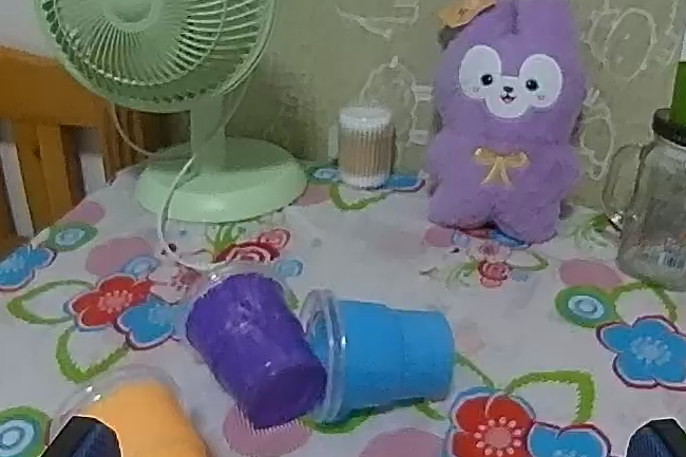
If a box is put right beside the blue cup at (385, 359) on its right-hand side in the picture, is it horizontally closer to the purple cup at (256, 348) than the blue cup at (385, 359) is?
no

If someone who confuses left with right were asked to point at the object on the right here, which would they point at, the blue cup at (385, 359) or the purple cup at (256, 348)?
the purple cup

